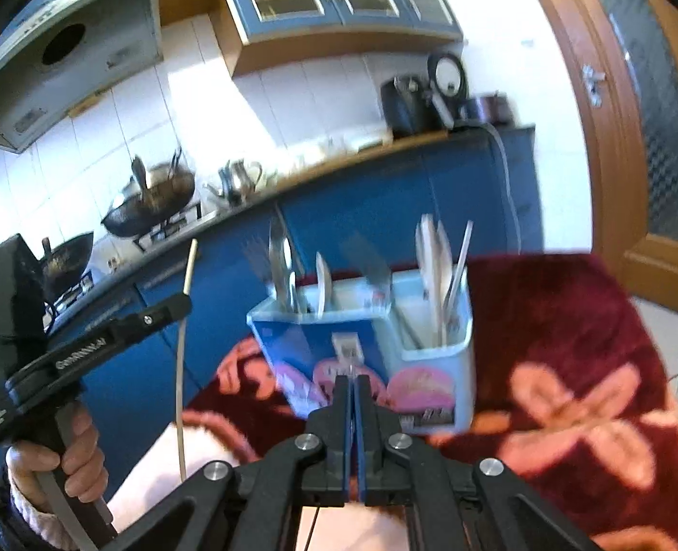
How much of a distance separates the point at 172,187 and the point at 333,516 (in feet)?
2.571

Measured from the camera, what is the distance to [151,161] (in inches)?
35.60

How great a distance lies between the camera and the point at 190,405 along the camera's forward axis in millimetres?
349

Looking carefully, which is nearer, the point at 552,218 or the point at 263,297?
the point at 263,297

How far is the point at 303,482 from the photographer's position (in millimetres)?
62

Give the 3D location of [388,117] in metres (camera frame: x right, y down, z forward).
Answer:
(0.202, -0.680, 1.120)

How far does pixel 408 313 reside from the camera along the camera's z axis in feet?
0.803

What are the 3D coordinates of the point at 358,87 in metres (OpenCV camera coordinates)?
(0.083, -0.902, 1.200)

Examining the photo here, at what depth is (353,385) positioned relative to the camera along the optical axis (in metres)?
0.113

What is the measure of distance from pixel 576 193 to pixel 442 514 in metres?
1.517

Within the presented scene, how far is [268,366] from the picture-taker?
38.0 cm

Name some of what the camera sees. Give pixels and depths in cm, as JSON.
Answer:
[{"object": "thin metal fork handle", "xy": [259, 263], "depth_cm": 29.7}]

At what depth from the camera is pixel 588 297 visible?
266mm

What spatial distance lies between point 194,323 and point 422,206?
720 millimetres

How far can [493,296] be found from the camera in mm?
350

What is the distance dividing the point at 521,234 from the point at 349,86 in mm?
1048

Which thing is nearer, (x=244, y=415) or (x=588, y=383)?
(x=588, y=383)
